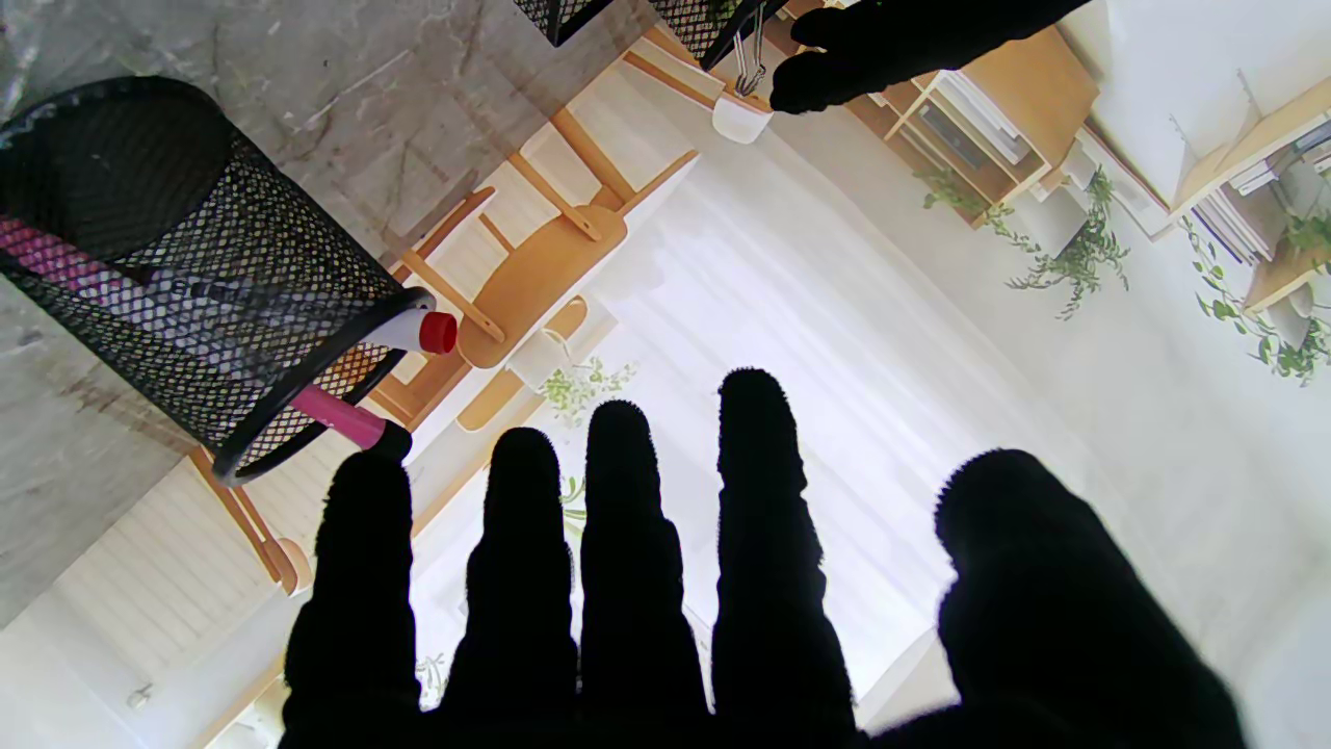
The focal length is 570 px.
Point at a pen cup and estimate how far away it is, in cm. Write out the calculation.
Pixel: (187, 270)
Edge pixels: (106, 364), (284, 174)
Apparent size = √((284 − 106)² + (364 − 174)²) = 260 px
True size ≈ 7.8 cm
Depth = focal length × true size / apparent size = 570 × 7.8 / 260 = 17.1 cm
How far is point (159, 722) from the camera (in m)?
0.42
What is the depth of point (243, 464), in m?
0.19
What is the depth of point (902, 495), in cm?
47.5
